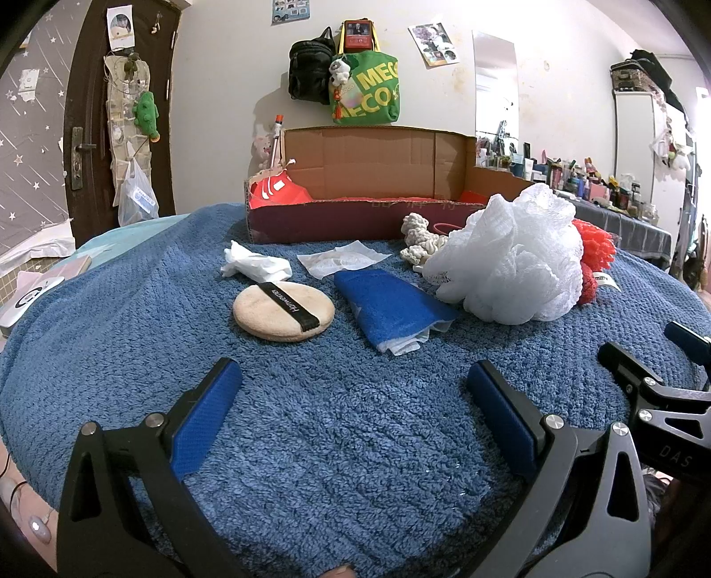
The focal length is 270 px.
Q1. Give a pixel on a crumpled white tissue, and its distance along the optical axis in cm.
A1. (256, 265), 17.5 cm

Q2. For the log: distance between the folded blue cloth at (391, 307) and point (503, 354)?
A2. Around 6.2 cm.

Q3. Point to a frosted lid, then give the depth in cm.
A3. Not in the image.

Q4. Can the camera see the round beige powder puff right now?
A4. Yes.

